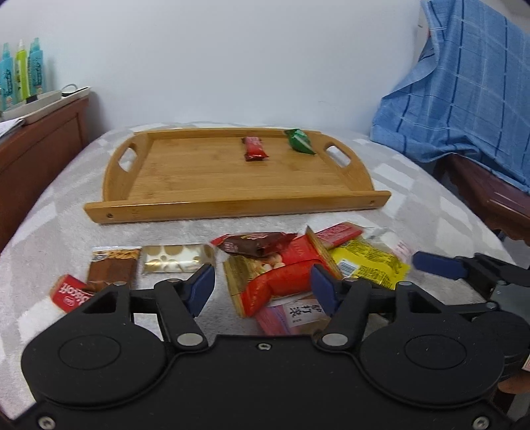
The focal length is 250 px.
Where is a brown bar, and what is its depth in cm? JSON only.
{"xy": [113, 268], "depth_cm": 18.4}
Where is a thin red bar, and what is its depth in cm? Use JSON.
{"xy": [338, 233], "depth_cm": 25.2}
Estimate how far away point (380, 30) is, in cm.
57.6
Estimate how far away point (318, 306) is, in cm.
17.7
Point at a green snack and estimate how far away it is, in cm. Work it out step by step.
Location: (300, 141)
Edge pixels: (290, 146), (309, 138)
Size in pixels = √((309 − 290)² + (146 − 138)²) = 21 px
True size ≈ 3.7 cm
Depth = focal length × true size ÷ size in pixels = 250 × 3.7 ÷ 21 = 44.0 cm
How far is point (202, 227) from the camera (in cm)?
25.6
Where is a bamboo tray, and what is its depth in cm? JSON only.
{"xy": [232, 208], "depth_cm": 26.2}
